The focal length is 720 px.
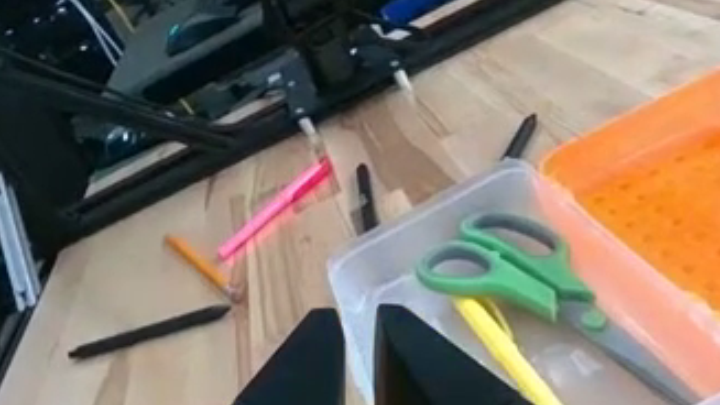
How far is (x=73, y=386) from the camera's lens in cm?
50.3

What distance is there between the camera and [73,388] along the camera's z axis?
0.500 m

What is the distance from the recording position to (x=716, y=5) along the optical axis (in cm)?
59.0

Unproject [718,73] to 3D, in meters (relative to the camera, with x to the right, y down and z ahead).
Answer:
(0.204, -0.074, 0.432)

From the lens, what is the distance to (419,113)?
0.659 m

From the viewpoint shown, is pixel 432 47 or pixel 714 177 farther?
pixel 432 47

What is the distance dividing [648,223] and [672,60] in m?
0.203

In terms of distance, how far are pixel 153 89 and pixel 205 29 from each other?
0.396 ft

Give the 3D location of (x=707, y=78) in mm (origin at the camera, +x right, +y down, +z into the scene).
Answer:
(199, -72, 434)

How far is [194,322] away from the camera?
0.502 m

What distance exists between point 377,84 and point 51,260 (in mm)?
402

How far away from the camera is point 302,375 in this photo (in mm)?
79

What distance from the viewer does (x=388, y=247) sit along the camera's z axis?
0.431 metres

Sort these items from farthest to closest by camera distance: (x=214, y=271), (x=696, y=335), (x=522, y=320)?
(x=214, y=271) > (x=522, y=320) > (x=696, y=335)

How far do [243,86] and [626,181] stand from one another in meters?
0.646

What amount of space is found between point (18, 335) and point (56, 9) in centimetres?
330.8

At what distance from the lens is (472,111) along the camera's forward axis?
24.21 inches

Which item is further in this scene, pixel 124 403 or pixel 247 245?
pixel 247 245

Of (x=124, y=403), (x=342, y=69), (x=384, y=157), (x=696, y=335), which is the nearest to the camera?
(x=696, y=335)

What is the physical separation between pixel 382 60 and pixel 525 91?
0.200 meters

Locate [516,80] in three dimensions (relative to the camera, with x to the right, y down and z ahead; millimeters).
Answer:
(132, -105, 631)

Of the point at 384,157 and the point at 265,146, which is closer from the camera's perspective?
the point at 384,157

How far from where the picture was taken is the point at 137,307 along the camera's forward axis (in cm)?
56.8
